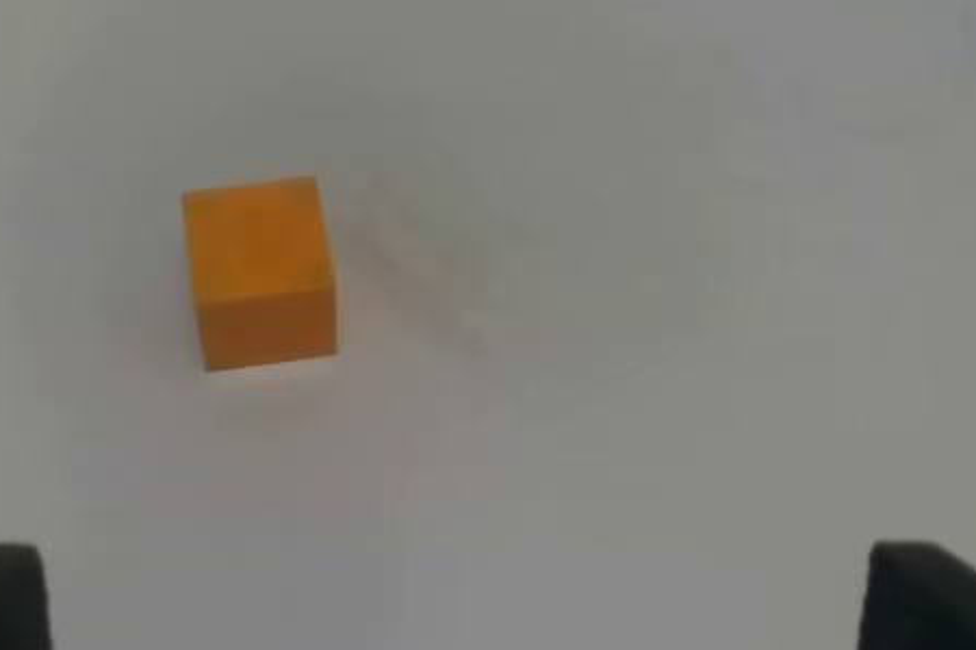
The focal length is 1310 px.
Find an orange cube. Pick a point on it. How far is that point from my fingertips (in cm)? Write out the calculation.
Where the fingertips would meet: pixel (466, 586), depth ~ 12.4 cm
Orange cube: pixel (261, 274), depth ~ 36.0 cm
Forward = object depth - fingertip depth = 36.0 - 12.4 = 23.6 cm
Right of the fingertips ~ -5.0 cm
Down from the fingertips ~ -2.8 cm
Distance = sqrt(forward**2 + right**2 + down**2) = sqrt(23.6**2 + (-5.0)**2 + (-2.8)**2) = 24.3 cm
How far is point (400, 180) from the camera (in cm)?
43.2
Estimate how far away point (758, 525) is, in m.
0.371
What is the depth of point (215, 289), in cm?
35.8
